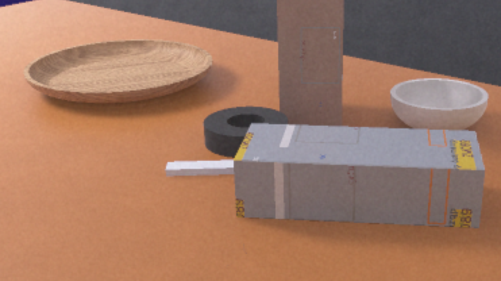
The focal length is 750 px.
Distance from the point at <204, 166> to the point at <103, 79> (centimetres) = 26.0
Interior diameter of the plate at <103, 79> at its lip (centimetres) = 17.9
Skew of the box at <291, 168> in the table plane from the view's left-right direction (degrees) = 10
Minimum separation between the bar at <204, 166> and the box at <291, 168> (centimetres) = 0.8
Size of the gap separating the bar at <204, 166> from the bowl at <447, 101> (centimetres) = 14.7
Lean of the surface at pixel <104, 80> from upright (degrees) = 90
